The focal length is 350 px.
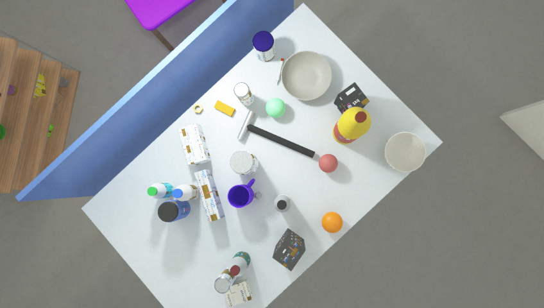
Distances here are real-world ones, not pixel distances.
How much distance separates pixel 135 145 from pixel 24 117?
81.4 cm

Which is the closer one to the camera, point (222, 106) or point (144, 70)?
point (222, 106)

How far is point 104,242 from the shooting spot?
6.600 feet

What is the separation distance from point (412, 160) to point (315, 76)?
1.506 ft

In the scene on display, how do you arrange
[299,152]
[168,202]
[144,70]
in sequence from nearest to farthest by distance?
1. [168,202]
2. [299,152]
3. [144,70]

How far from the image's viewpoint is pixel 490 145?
75.35 inches

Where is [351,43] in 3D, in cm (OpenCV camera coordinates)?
(46.1, -63.5, 200.7)

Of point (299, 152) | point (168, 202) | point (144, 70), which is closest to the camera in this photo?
point (168, 202)

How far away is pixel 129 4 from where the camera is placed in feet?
5.321

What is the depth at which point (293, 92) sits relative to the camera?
125.7 cm

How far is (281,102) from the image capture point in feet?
3.993

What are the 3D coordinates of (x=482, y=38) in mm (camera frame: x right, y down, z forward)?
(1186, -654, 1961)

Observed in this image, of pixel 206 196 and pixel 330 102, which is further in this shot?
pixel 330 102

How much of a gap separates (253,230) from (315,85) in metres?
0.572

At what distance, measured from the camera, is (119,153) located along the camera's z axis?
132.2 centimetres

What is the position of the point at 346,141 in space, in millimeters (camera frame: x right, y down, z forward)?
(248, -42, 1163)

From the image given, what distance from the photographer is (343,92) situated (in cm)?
113.1

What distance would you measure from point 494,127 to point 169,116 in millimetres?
1723

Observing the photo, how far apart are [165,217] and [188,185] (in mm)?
131

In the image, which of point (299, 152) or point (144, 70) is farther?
point (144, 70)

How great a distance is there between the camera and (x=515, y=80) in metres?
1.932

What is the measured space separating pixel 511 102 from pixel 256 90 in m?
1.525

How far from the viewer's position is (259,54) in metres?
1.227
